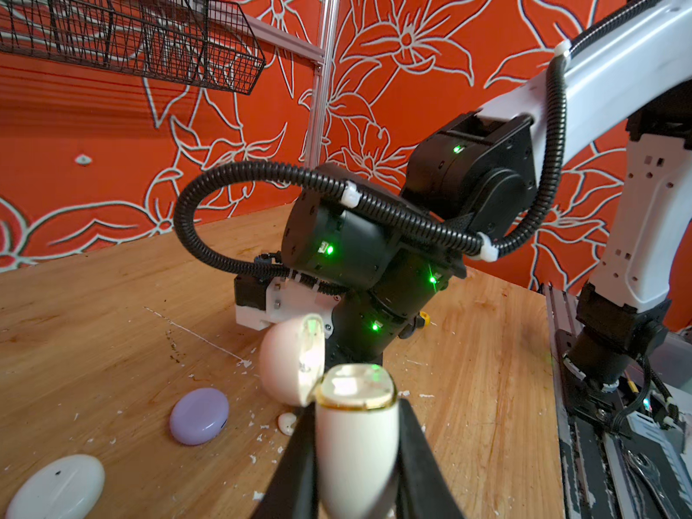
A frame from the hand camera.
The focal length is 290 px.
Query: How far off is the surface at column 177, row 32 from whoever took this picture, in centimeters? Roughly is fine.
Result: It's roughly 50 cm from the lens.
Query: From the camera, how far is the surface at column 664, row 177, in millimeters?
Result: Depth: 279 mm.
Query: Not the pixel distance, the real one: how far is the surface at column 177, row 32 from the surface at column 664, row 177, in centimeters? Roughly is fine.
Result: Approximately 71 cm.
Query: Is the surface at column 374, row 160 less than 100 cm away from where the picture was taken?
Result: Yes.
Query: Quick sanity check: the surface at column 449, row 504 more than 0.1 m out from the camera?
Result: No.
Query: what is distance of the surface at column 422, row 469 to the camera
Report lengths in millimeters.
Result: About 68 mm from the camera.
